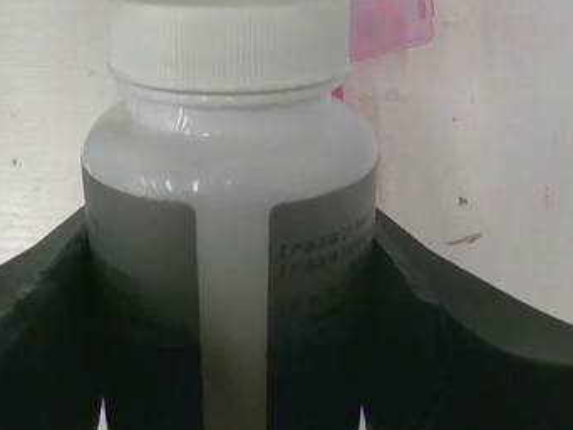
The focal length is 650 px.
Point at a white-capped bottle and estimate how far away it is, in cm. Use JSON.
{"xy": [232, 176], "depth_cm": 9.1}
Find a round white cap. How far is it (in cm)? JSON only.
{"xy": [183, 37], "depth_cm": 9.0}
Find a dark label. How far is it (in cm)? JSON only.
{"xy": [143, 240], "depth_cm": 9.5}
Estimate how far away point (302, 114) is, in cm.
9.6
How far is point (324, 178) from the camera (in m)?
0.095
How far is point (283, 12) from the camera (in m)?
0.090
